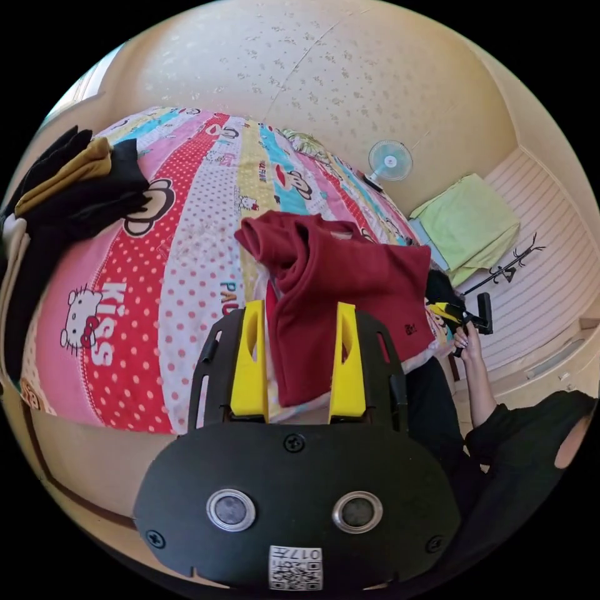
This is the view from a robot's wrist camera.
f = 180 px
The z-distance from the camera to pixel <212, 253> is 27.5 cm.
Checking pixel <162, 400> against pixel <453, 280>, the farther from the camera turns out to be pixel <453, 280>.
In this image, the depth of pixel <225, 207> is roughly 34.7 cm.
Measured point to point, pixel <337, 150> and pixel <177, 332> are 198.4 cm apart.
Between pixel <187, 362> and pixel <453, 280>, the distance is 283.9 cm.
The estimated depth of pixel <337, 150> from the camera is 131.0 cm.
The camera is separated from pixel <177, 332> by 19.2 cm.
